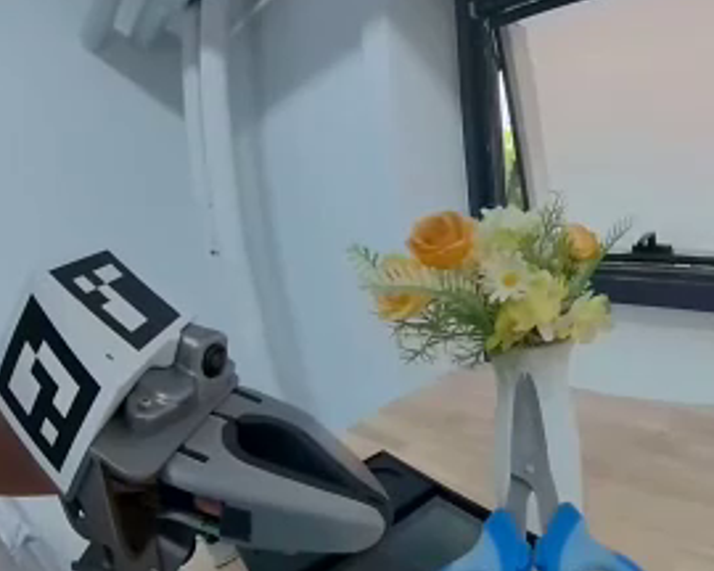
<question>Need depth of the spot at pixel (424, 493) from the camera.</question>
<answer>Roughly 38.3 cm.</answer>
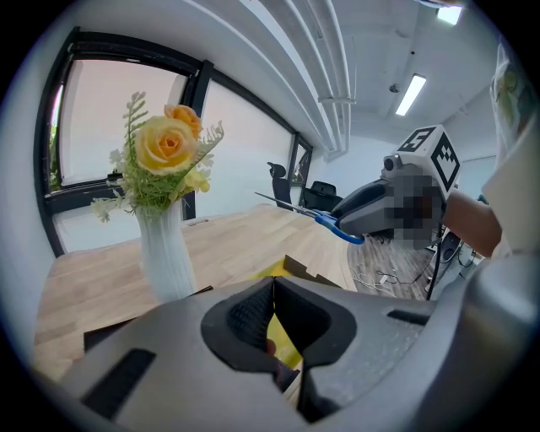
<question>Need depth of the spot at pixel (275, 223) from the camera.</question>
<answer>Roughly 78.9 cm.</answer>
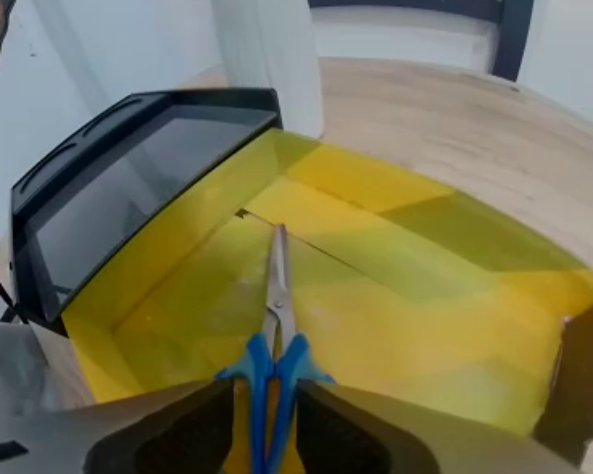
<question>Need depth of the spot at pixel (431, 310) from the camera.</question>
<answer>Roughly 13.3 cm.</answer>
